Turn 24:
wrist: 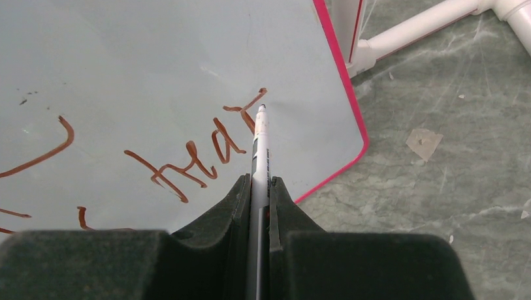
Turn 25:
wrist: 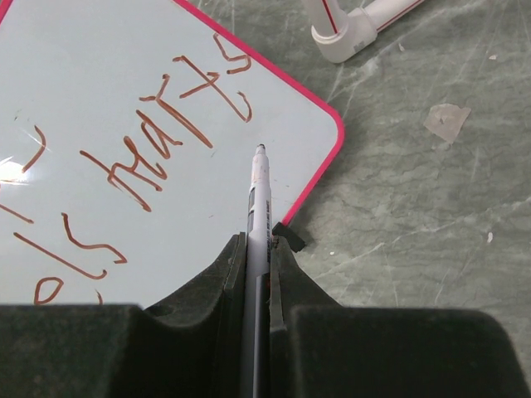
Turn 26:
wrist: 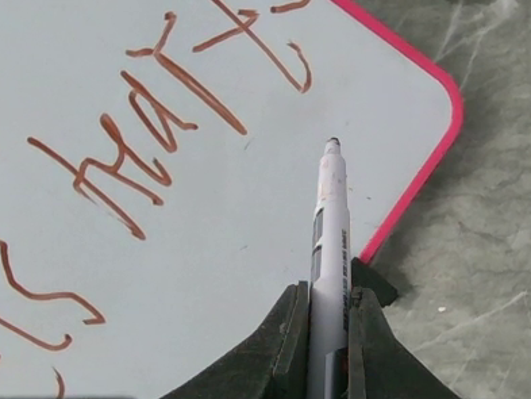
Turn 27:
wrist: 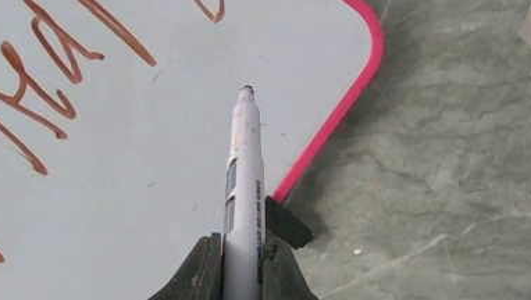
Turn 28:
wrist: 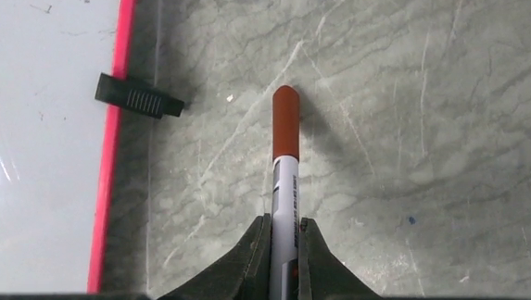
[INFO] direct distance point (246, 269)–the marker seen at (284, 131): 85 mm.
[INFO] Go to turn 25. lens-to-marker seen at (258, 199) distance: 154 mm.
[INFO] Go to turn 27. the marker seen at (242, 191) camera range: 151 mm.
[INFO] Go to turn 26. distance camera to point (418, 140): 302 mm.
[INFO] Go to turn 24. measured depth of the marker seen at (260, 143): 156 mm.
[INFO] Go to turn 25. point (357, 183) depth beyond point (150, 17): 50 mm.
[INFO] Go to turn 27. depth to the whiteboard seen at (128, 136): 300 mm.
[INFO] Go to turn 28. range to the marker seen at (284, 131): 170 mm.
